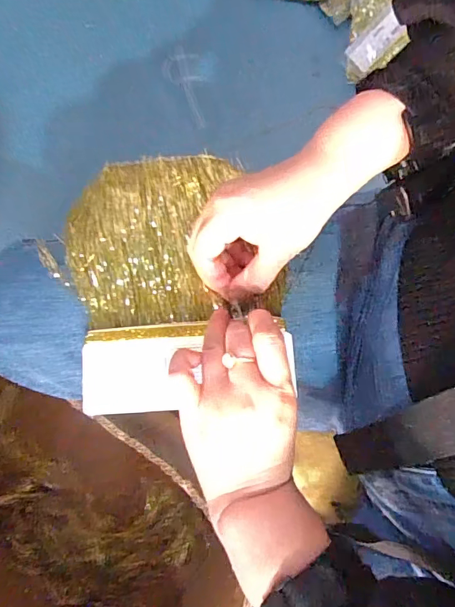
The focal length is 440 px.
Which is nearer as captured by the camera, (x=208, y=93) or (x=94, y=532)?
(x=94, y=532)

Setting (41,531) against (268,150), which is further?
(268,150)

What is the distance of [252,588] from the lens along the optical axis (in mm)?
257

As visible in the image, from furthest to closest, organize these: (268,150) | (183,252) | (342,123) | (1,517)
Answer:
(268,150), (1,517), (183,252), (342,123)

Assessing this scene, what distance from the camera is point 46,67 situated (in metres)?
0.996

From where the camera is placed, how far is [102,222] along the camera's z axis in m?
0.370

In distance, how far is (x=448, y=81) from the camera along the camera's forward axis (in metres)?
0.280

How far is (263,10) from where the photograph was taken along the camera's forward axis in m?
1.096

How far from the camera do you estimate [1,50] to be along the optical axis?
97.7cm

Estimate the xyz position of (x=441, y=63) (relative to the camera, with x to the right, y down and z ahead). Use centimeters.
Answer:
(13.8, -15.5, 28.3)

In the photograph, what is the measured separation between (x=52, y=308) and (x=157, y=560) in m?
0.668

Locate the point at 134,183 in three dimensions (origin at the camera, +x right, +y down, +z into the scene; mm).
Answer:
(-83, -106, 389)

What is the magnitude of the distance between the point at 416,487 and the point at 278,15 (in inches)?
46.24

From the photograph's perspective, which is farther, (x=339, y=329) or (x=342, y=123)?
(x=339, y=329)

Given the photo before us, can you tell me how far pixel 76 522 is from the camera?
82.7 centimetres

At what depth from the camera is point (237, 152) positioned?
1.043m

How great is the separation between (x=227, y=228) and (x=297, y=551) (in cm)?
20.6

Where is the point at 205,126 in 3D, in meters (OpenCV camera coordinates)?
(-0.052, -0.408, 1.012)

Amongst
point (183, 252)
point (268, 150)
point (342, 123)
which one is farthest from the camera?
point (268, 150)

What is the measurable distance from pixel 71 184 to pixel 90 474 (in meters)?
0.670

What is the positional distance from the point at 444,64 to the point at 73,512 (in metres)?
0.893

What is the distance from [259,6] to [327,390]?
1.085 metres

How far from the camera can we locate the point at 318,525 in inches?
10.49
